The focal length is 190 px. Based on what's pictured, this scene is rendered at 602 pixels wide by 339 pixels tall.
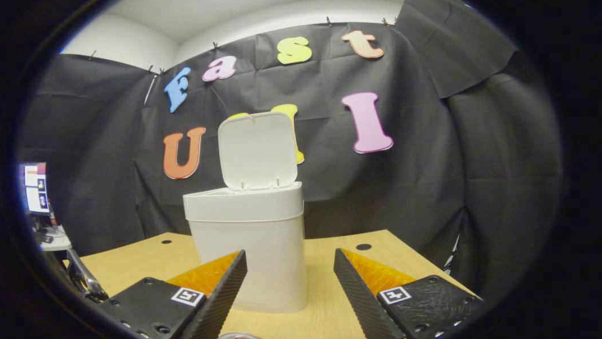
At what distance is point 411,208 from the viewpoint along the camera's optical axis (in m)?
0.647

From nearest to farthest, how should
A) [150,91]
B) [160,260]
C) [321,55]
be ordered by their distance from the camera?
[160,260] < [321,55] < [150,91]

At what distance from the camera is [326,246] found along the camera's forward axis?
0.617 metres

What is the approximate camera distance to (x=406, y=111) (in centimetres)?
65.9

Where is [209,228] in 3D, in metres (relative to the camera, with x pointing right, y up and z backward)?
(-0.142, -0.103, -0.241)

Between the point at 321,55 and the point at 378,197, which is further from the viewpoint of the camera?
the point at 321,55

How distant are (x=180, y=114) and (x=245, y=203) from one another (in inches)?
39.98

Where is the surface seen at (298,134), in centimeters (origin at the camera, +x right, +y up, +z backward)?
(-1.0, 17.0, -76.8)

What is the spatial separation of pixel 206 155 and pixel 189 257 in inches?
21.97

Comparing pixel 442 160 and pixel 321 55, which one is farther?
pixel 321 55

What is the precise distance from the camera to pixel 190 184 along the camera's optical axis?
0.811 meters

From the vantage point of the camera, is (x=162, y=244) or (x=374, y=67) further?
(x=374, y=67)

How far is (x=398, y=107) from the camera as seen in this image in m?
0.668

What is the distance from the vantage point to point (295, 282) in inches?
9.91

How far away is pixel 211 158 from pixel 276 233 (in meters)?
0.725

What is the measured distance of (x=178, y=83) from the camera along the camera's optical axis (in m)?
0.925

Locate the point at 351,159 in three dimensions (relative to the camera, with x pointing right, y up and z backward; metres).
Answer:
(0.204, 0.047, -0.705)

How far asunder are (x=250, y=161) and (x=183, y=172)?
631 millimetres

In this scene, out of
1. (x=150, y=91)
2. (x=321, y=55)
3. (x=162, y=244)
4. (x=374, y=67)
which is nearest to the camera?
(x=162, y=244)

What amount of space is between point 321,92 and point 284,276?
81.1cm

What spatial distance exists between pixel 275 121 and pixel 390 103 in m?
0.551

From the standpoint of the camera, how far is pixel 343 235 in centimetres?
70.4

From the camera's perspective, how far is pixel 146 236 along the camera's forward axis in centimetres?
81.2
